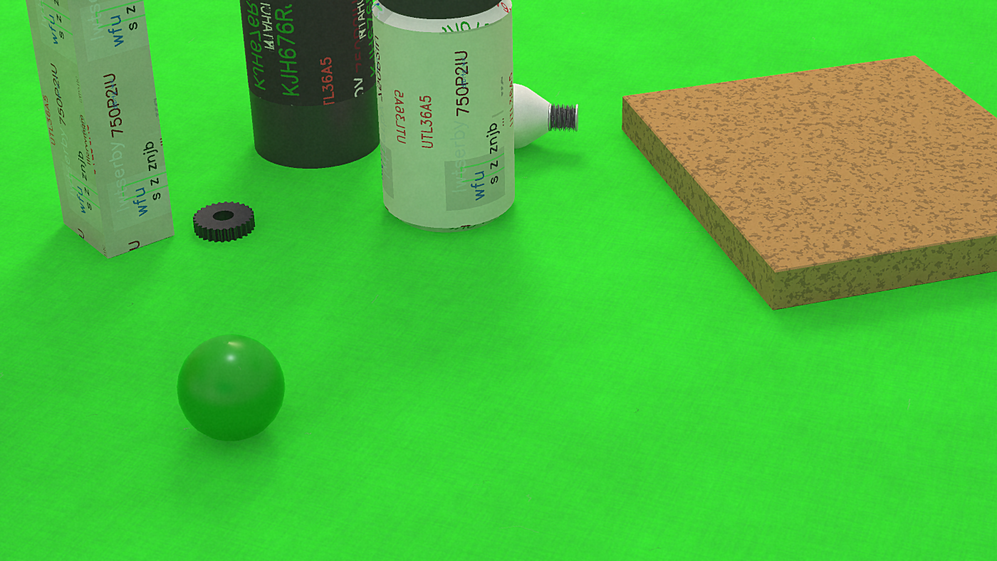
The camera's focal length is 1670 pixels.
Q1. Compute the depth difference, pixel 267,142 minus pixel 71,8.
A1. 162mm, approximately.

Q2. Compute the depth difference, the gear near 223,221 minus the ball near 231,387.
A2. 190mm, approximately.

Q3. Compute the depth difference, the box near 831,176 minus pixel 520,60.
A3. -204mm, approximately.

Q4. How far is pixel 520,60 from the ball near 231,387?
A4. roughly 457mm

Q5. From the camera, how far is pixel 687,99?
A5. I'd estimate 995mm.

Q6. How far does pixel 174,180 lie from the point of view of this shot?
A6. Depth: 967mm.

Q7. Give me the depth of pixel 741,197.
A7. About 886mm.

